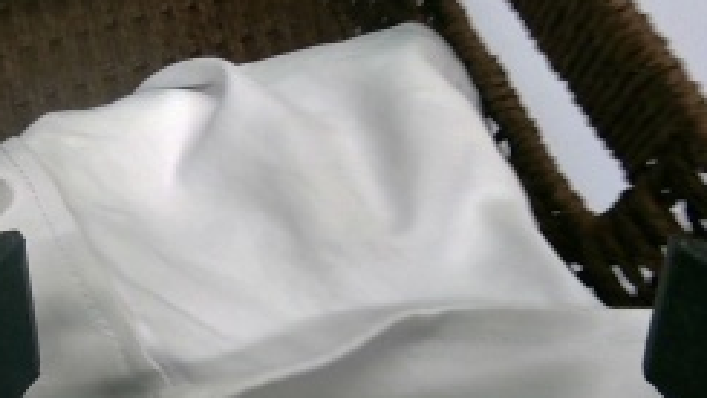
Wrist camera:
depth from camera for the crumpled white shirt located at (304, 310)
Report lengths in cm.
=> The depth is 11.9 cm.
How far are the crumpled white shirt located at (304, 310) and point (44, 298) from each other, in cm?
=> My estimate is 4.8 cm.
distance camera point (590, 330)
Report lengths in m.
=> About 0.114 m from the camera.
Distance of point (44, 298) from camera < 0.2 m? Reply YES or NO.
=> YES
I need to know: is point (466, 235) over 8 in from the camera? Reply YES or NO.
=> NO
